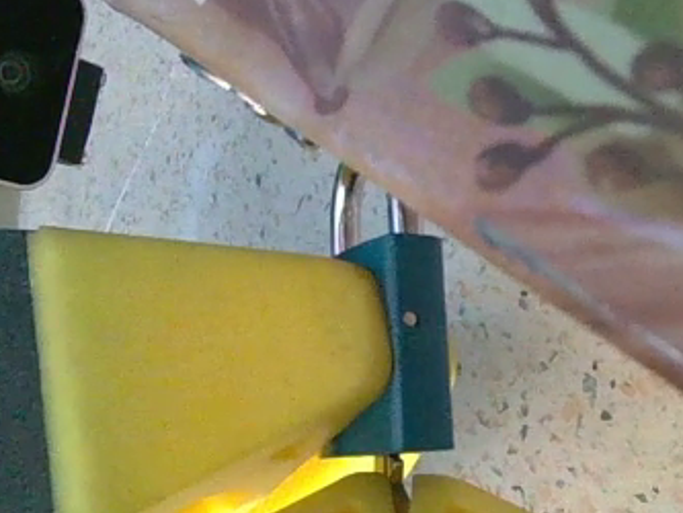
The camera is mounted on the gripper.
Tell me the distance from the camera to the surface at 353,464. Roughly 10.6cm.
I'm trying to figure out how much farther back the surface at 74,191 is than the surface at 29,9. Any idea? Close to 22.2cm.
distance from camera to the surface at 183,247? It's roughly 8.9cm from the lens.
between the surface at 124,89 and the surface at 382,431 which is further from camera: The surface at 124,89.
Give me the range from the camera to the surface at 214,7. Approximately 7.6cm.
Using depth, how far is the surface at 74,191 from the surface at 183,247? About 31.2cm apart.
